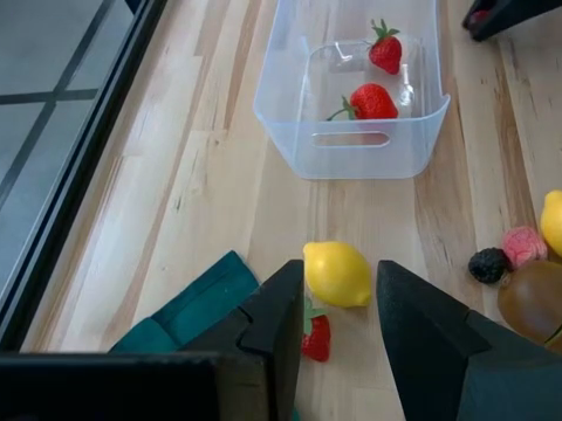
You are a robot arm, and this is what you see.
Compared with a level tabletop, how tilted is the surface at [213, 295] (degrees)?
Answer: 6
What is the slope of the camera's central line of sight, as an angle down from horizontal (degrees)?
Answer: 58
